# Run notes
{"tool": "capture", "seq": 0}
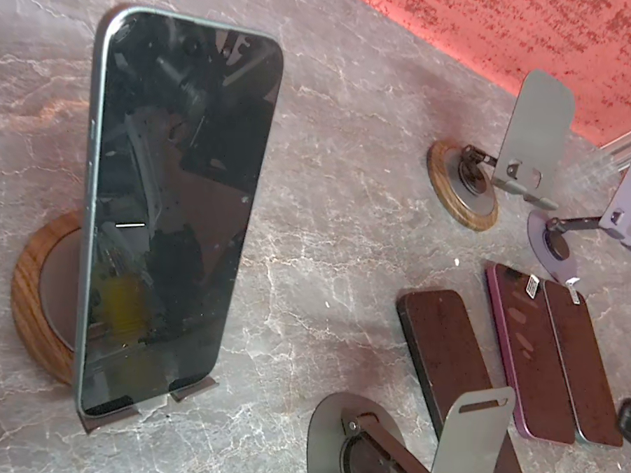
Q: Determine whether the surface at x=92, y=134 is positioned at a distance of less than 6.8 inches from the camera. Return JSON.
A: {"result": true}
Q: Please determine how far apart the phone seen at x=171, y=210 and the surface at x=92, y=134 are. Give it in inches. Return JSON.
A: {"result_in": 1.6}
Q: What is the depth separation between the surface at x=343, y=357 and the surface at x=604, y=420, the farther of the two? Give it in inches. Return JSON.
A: {"result_in": 6.4}
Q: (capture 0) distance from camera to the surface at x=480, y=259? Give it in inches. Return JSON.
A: {"result_in": 19.1}
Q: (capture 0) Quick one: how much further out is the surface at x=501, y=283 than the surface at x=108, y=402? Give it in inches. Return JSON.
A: {"result_in": 11.2}
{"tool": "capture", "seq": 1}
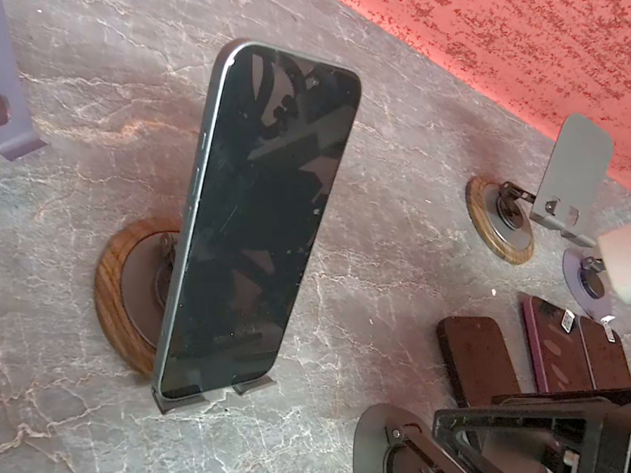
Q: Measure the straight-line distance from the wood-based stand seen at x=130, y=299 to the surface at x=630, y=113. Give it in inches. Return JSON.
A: {"result_in": 29.7}
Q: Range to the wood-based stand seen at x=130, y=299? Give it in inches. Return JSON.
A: {"result_in": 9.1}
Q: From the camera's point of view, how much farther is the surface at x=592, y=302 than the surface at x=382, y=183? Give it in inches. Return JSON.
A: {"result_in": 5.8}
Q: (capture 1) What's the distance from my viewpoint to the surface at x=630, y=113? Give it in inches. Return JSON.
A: {"result_in": 29.9}
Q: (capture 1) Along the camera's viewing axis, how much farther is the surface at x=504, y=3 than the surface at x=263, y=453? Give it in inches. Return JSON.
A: {"result_in": 13.9}
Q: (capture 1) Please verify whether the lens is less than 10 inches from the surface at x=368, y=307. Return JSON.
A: {"result": false}
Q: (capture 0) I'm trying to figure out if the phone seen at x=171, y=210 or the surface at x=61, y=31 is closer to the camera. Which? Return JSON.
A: {"result": "phone seen at x=171, y=210"}
